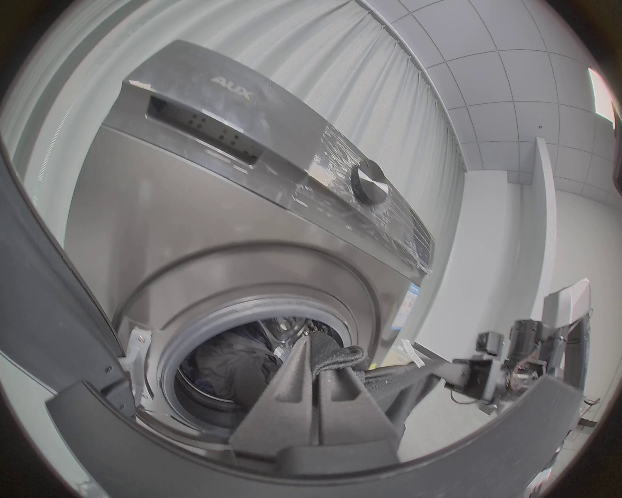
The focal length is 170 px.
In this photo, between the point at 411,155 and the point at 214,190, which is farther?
the point at 411,155

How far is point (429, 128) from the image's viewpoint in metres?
1.18

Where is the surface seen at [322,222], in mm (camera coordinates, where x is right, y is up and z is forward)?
(13, 29, 188)

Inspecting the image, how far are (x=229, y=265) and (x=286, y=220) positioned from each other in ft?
0.24

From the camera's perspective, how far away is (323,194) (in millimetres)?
177

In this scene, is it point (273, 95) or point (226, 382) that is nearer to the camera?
point (273, 95)

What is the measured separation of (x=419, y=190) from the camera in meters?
1.22

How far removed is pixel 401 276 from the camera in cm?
29.6

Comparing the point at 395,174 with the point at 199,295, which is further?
the point at 395,174

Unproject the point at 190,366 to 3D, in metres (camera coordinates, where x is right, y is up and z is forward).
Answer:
(-0.276, -0.270, 0.281)

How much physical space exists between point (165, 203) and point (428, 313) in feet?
8.78

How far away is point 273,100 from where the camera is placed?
0.13 metres

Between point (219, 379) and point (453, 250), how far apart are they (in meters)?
2.73

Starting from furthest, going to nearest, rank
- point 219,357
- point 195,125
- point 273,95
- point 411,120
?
point 411,120 → point 219,357 → point 273,95 → point 195,125

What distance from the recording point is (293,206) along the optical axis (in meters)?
0.17

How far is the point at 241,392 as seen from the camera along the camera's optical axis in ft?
0.88

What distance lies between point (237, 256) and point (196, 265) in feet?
0.14

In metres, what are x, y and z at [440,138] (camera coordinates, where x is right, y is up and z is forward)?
(1.414, 1.198, 1.328)

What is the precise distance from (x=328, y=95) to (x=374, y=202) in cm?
89.4

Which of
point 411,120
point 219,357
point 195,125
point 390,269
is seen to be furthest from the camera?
point 411,120

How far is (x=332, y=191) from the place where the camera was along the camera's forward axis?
0.578 feet

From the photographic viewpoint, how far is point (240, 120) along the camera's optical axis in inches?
4.66

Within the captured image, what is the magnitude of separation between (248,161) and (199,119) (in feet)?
0.20
